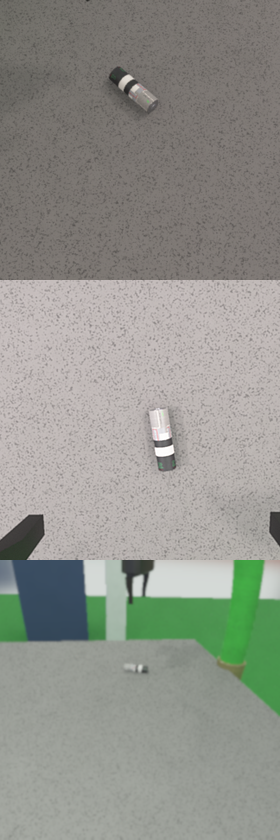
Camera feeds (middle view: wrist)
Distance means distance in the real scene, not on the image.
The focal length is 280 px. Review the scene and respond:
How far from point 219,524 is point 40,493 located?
22.2 cm

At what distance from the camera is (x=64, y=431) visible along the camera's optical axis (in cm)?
33.2

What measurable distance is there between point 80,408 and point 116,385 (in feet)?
0.162

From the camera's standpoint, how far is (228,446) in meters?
0.322

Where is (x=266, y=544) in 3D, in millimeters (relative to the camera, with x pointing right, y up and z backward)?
(158, -155, -338)

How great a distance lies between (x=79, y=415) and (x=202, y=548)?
223 mm

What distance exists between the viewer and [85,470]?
0.338 m

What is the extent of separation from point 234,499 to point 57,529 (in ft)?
0.726

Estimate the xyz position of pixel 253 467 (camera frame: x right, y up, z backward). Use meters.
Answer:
(0.136, -0.058, -0.324)

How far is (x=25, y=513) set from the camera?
13.83 inches

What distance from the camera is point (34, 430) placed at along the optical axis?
33.5 centimetres

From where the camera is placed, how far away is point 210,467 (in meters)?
0.327

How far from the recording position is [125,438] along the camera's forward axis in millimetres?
329

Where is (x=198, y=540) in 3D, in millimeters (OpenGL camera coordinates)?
(74, -151, -343)

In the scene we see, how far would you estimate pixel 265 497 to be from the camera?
1.078 feet

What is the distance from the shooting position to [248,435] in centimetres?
31.9

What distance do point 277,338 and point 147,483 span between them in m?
0.225

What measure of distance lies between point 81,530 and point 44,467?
90mm
